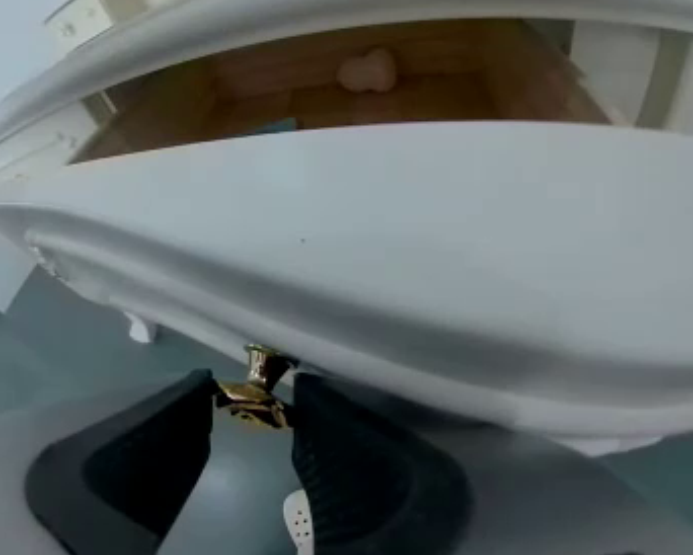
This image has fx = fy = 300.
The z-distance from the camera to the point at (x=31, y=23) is 30.6 centimeters.
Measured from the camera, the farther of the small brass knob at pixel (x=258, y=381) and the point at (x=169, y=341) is the point at (x=169, y=341).
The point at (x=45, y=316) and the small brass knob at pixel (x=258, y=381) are 142.4 centimeters apart.
